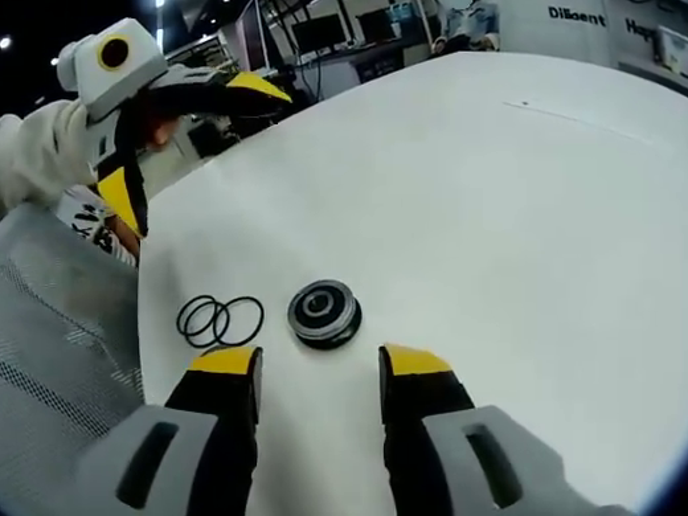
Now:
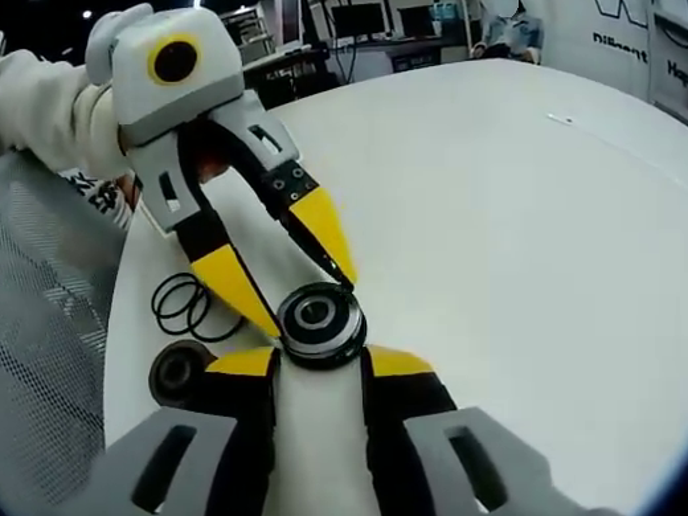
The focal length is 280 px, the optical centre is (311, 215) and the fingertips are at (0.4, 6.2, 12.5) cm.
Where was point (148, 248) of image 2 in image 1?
[163, 275]
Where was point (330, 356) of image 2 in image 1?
[330, 337]
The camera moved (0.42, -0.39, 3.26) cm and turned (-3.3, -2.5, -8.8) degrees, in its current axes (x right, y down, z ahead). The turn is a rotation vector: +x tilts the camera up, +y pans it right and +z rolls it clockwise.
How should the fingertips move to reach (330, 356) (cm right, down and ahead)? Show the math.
Same point in image 1: (330, 337)
Lens distortion: too large to triangulate
Depth by eye ≈ 11.1 cm
Right of the camera ≈ 0.8 cm
Down from the camera ≈ 6.1 cm
From the fingertips = (right, down, depth) - fingertips = (0.8, 6.1, 11.1) - (0.4, 6.2, 12.5) = (0.4, -0.1, -1.4) cm
Is that point where the fingertips would close? yes
